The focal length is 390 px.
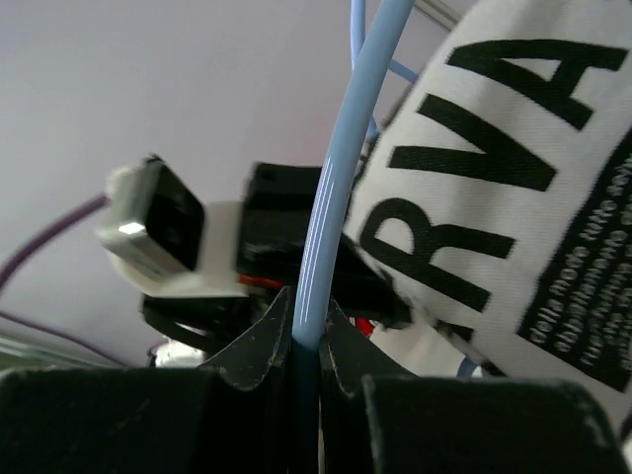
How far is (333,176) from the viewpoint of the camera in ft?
0.299

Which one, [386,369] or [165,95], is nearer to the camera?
[386,369]

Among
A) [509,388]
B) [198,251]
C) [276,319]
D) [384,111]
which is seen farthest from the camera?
[384,111]

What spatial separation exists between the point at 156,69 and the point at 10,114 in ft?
0.891

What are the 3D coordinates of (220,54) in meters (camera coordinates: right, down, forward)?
(-0.187, -0.364, 0.754)

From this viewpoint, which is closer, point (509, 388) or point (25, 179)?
point (509, 388)

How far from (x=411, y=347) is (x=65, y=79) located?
82.7 centimetres

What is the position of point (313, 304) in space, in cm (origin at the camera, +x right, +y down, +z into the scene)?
(-0.1, 1.6, 9.4)

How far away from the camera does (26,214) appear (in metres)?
0.746

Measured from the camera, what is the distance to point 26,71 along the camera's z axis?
2.247ft

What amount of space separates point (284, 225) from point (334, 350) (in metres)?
0.096

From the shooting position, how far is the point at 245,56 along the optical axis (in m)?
0.766

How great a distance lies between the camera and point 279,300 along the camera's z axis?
4.90 inches

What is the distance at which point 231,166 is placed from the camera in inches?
32.16

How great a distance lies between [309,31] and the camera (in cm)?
78.2

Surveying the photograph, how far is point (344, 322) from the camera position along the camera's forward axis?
0.105 meters

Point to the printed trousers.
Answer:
(513,178)

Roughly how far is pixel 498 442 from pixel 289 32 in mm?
863
